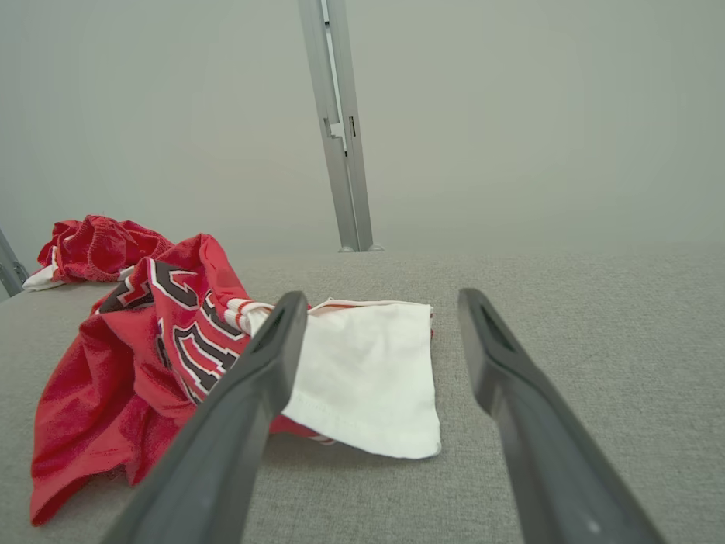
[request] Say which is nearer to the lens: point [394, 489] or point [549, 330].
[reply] point [394, 489]
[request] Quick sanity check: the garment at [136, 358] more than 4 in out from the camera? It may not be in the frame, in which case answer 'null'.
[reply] yes
